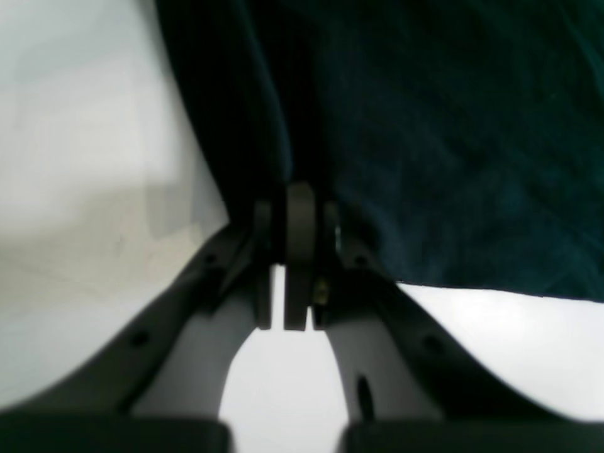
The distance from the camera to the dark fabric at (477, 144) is 0.14 m.
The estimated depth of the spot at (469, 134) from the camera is 0.14 m.
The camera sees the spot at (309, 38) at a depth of 0.12 m.
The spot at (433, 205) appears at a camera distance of 0.13 m.
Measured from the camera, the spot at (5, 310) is 0.10 m away.
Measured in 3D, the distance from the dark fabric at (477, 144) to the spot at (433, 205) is 0.03 m.
